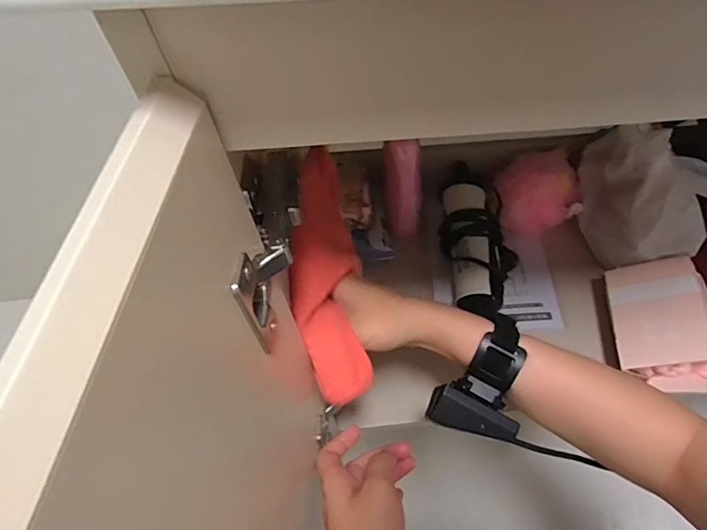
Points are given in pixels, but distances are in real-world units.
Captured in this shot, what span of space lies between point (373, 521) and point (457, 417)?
0.373ft

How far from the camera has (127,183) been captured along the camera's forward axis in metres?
0.154

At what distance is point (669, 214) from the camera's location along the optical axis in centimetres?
47.5

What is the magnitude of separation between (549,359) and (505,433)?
6.7 centimetres

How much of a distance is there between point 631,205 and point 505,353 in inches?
11.04

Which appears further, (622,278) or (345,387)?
(622,278)

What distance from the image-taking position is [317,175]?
1.308 ft

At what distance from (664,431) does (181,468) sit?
0.327m

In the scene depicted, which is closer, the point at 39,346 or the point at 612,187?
the point at 39,346

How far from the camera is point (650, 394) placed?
33.5 cm

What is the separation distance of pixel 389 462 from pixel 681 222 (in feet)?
1.283

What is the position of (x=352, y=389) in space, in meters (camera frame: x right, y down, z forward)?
(0.000, 0.090, 0.358)

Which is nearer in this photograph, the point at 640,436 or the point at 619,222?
the point at 640,436

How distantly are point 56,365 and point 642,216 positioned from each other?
53.4cm

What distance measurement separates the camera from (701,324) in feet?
1.450

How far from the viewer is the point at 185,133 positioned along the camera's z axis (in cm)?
17.3

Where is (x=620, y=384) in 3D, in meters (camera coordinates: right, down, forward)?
(0.199, 0.089, 0.342)

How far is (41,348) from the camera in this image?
0.124 metres

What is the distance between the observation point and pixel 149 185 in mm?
158

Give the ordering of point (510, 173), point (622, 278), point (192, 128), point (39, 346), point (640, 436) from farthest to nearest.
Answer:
point (510, 173) → point (622, 278) → point (640, 436) → point (192, 128) → point (39, 346)

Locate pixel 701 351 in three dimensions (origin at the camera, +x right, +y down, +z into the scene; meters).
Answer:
(0.335, 0.083, 0.433)

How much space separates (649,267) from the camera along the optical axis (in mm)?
500

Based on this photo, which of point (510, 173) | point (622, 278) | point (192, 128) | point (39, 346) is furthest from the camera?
point (510, 173)
